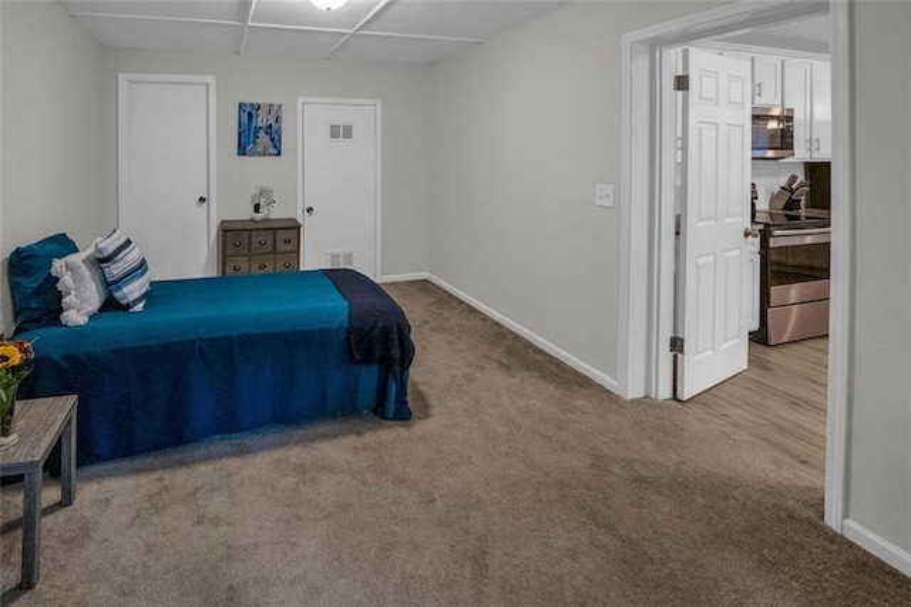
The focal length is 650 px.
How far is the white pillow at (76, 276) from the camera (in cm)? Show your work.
Opposite edges: (101, 238), (65, 325)
Real size ~ 42.0 cm
Apparent size = sqrt((101 - 65)**2 + (325 - 238)**2) = 94 px
Depth = focal length * real size / apparent size = 650 * 42.0 / 94 = 290.4 cm
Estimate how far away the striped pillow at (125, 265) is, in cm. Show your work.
Opposite edges: (111, 231), (142, 309)
Real size ~ 39.7 cm
Apparent size = sqrt((142 - 111)**2 + (309 - 231)**2) = 84 px
Depth = focal length * real size / apparent size = 650 * 39.7 / 84 = 307.2 cm
